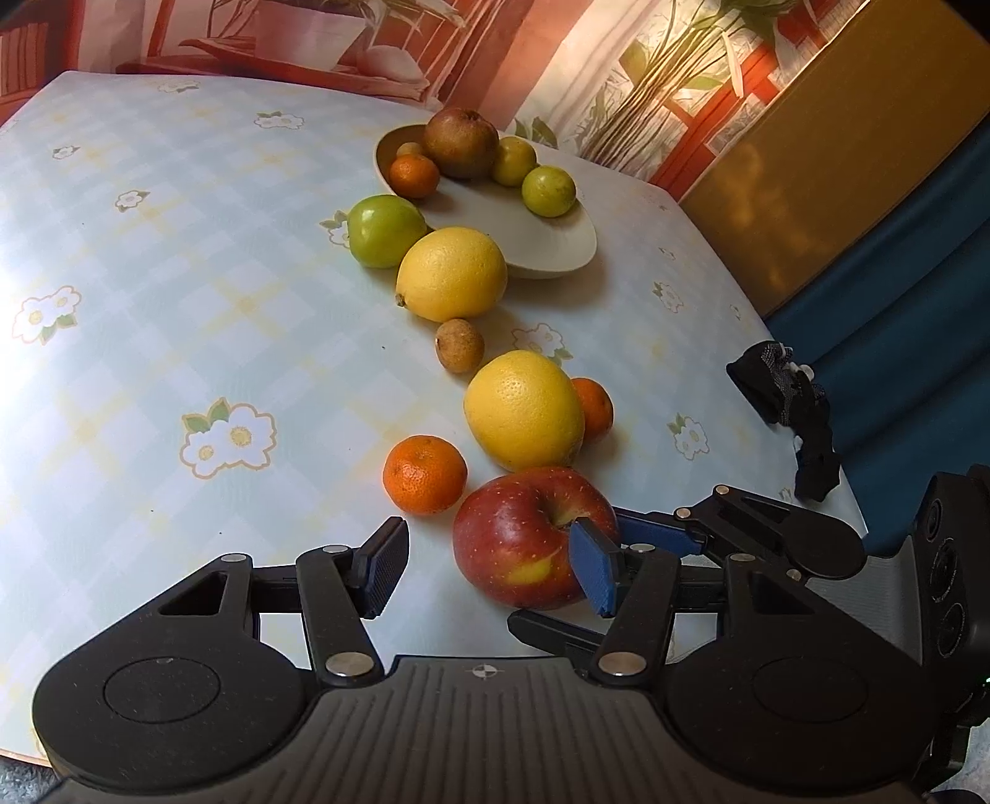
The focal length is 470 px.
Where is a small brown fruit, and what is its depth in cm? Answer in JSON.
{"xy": [460, 345], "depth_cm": 24.2}
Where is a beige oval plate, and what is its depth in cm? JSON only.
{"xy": [545, 248], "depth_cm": 36.0}
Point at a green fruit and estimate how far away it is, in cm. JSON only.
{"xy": [384, 230], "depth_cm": 24.1}
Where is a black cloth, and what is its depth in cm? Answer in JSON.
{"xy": [786, 396], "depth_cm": 41.6}
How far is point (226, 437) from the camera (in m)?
0.18
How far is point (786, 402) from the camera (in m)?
0.41
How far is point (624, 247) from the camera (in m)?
0.44
